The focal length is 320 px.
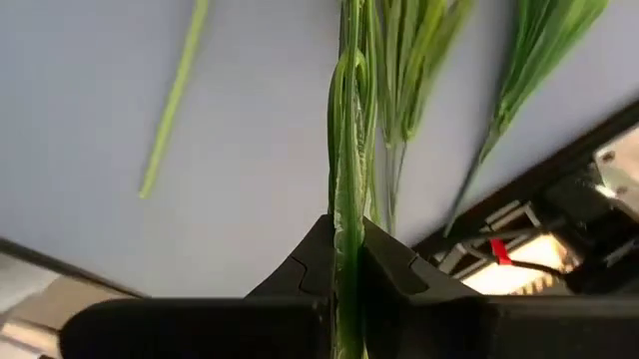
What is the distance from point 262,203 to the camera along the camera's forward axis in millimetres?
281

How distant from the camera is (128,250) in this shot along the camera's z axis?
29.9 cm

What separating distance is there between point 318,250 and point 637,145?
31.5 cm

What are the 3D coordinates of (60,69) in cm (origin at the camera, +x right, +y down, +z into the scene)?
(-16.3, -6.8, 20.3)

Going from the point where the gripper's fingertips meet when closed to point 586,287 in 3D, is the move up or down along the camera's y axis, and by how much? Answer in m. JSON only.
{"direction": "down", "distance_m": 0.059}

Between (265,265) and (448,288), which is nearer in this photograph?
(448,288)

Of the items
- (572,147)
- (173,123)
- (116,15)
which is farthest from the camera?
(572,147)

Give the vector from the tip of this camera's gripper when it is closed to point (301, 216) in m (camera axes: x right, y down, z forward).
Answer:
(-0.026, 0.018, 0.184)

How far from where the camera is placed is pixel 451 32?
191 mm

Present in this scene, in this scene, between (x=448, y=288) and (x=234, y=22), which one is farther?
(x=234, y=22)

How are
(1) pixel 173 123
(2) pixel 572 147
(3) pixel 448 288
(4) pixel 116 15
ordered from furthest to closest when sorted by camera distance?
(2) pixel 572 147, (1) pixel 173 123, (4) pixel 116 15, (3) pixel 448 288

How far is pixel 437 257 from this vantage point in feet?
1.037

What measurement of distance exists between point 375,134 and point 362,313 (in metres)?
0.183

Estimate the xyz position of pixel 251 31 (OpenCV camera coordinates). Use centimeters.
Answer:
(-4.2, -9.0, 20.1)

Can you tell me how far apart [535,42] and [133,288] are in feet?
1.328

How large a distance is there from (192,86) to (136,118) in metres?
0.048

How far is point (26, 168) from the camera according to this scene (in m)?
0.240

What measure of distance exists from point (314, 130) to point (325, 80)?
0.039 metres

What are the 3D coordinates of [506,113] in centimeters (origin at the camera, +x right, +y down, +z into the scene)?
(13.8, -4.6, 23.6)

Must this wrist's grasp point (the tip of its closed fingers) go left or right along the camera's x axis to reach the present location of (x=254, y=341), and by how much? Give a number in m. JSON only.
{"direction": "left", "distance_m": 0.018}

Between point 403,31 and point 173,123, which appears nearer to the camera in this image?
point 403,31

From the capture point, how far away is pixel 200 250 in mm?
307

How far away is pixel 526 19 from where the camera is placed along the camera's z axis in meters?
0.201

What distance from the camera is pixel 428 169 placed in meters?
0.276

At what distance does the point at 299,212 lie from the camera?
29.1 cm

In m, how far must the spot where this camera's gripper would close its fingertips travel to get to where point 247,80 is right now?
0.149
